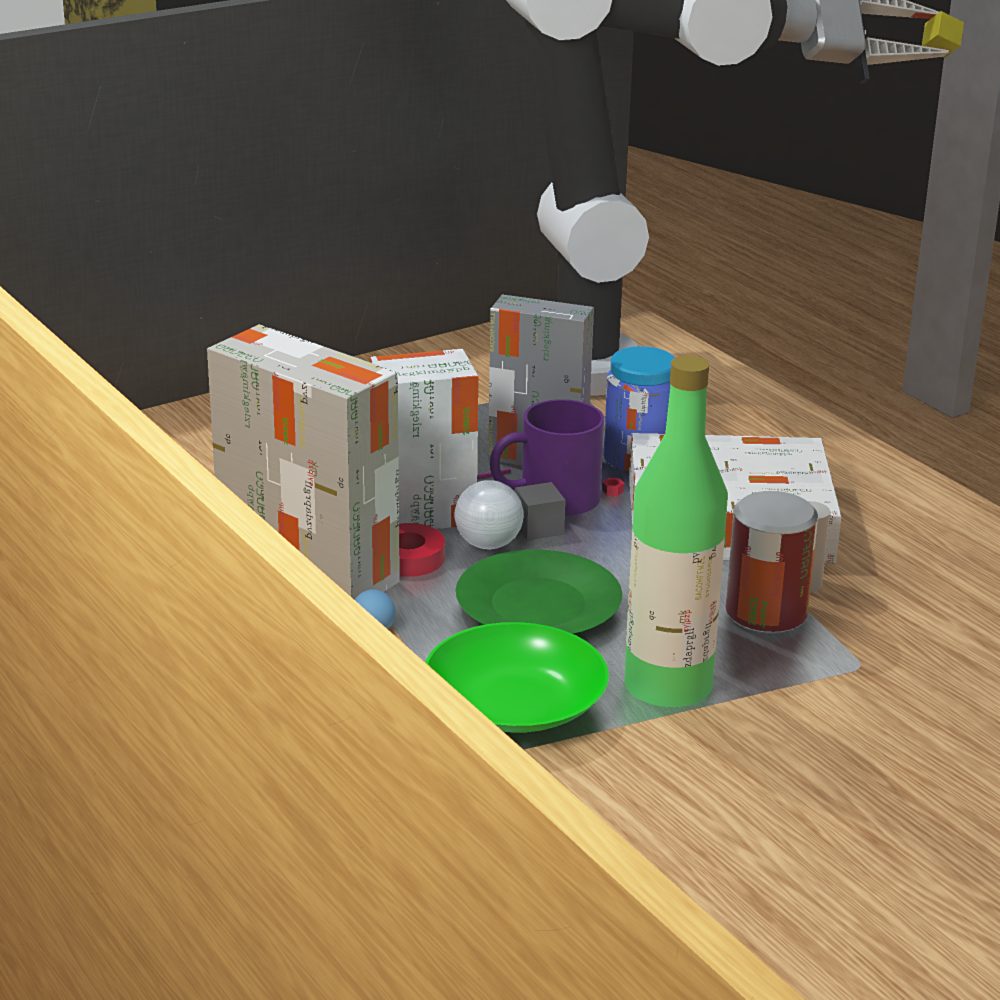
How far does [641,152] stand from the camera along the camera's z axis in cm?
565.9

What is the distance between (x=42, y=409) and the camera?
53.65 inches

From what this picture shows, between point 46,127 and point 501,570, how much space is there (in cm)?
63.1

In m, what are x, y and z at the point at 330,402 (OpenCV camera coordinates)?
(-0.146, -0.084, 1.722)

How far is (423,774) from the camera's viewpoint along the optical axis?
1.006 m

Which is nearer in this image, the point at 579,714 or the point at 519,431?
the point at 579,714

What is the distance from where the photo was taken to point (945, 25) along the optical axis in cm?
218.1

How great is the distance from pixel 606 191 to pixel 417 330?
32.3 centimetres

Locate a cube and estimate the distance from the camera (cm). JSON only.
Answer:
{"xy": [943, 32], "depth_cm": 217.7}

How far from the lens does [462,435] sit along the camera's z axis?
1.906 m

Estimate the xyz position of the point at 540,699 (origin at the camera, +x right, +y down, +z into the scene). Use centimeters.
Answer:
(3.4, 16.8, 168.9)

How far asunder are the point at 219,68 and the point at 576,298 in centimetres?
45.1

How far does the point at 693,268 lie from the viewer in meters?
4.906

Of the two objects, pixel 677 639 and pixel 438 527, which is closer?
pixel 677 639

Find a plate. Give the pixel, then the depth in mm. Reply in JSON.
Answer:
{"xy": [539, 590], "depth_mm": 1844}

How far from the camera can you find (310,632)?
1.079 metres

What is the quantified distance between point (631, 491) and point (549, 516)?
0.109 meters

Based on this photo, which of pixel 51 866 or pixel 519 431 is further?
pixel 519 431

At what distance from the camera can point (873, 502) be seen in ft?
6.601
